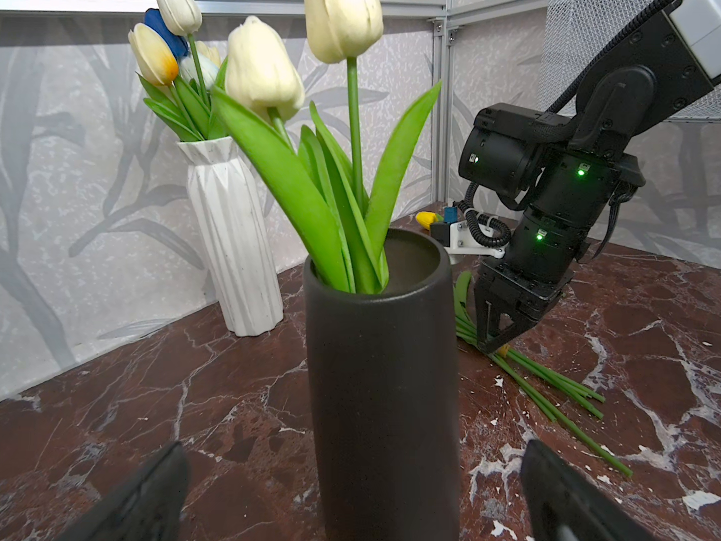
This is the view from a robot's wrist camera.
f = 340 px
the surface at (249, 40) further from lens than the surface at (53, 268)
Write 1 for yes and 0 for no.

0

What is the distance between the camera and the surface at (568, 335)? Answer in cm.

42.0 cm

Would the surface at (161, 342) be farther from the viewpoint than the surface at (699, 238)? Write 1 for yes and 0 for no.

0

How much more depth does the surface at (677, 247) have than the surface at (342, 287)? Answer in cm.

42.4 cm

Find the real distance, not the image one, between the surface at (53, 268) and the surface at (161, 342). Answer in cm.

16.1 cm

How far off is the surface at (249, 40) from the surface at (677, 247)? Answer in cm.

73.6 cm

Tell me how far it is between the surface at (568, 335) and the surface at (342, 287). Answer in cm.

37.7 cm

